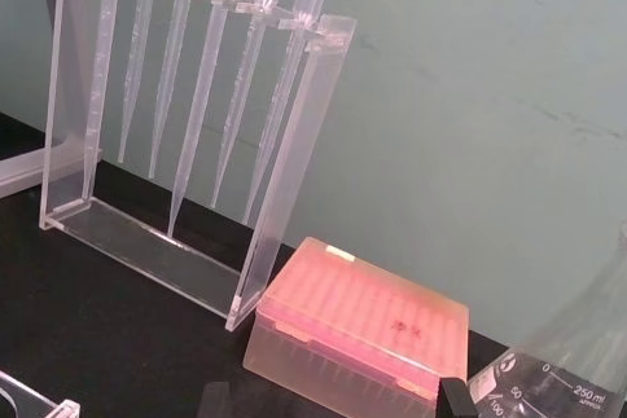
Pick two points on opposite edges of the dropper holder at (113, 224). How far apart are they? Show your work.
Real size ≈ 15.7 cm
Edges: (50, 89), (303, 175)
Size in pixels = √((303 − 50)² + (175 − 89)²) = 267 px
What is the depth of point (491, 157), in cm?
61.7
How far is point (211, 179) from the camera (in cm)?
77.6
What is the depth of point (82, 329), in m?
0.282
